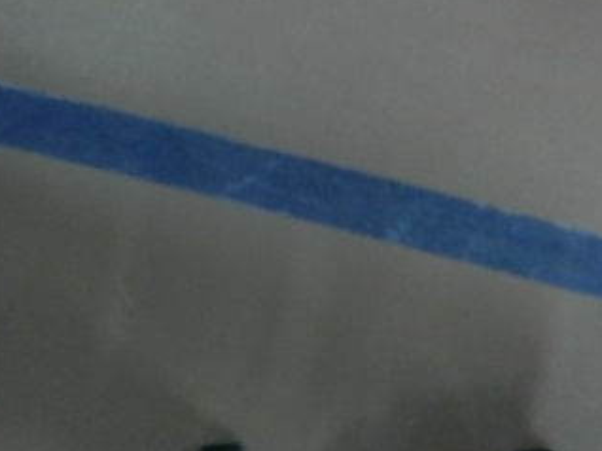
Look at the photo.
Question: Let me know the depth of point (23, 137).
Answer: about 14 cm

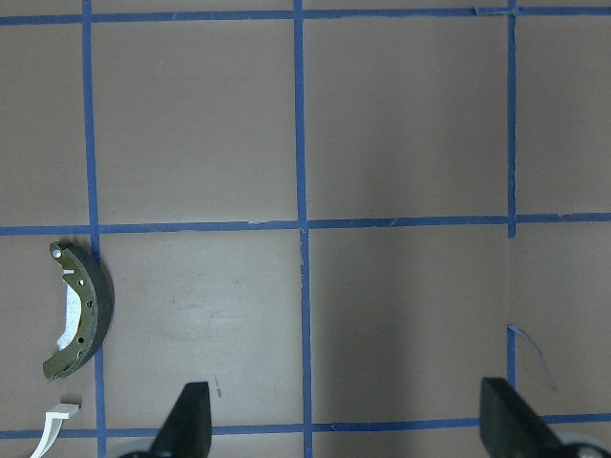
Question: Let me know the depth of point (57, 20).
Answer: about 50 cm

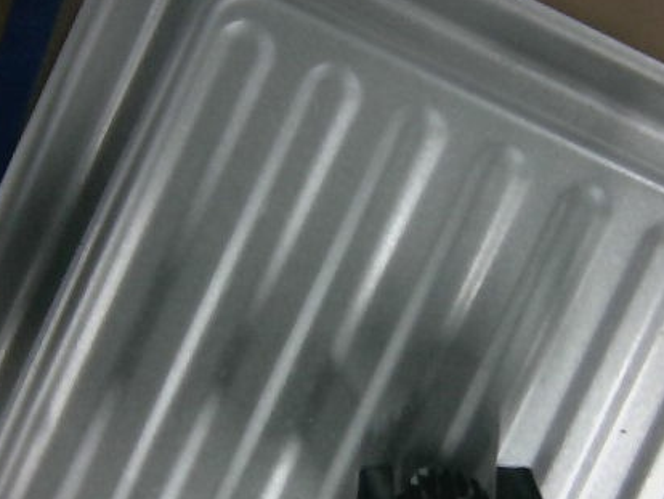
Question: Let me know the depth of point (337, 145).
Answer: about 16 cm

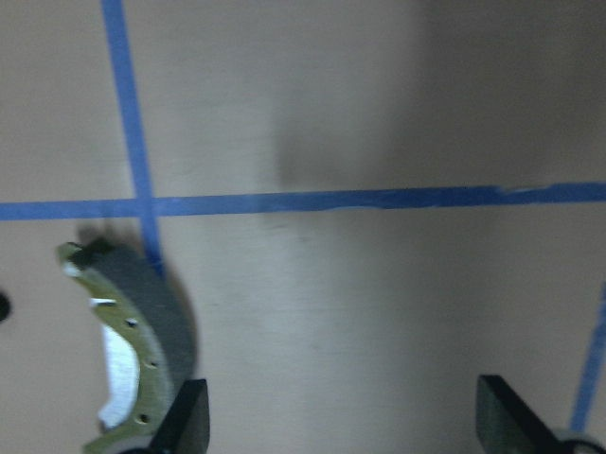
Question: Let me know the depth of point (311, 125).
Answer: about 21 cm

